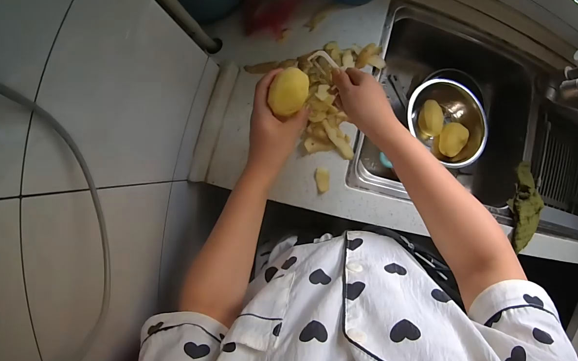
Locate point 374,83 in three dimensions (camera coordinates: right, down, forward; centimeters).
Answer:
(10.7, -12.6, 36.0)

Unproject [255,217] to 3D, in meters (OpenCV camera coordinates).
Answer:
(-0.045, 0.049, 0.392)

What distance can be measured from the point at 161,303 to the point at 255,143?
0.34 m

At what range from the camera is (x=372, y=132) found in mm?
335

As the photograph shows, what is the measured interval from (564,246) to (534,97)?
38.9cm

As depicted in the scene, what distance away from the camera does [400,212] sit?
0.53 metres

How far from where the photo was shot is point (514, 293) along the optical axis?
203 millimetres

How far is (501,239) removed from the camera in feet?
0.83

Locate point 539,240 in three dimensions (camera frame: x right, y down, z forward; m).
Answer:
(0.559, 0.141, 0.492)

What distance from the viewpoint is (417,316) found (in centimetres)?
21.9

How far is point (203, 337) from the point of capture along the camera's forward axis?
0.26 m

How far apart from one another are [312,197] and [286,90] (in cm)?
24.3

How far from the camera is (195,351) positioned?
0.23 meters

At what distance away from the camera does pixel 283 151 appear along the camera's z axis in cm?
39.3

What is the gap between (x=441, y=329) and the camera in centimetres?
20.2

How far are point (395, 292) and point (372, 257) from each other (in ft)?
0.23

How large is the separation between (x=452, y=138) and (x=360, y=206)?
0.31m

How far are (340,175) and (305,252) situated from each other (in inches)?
8.41
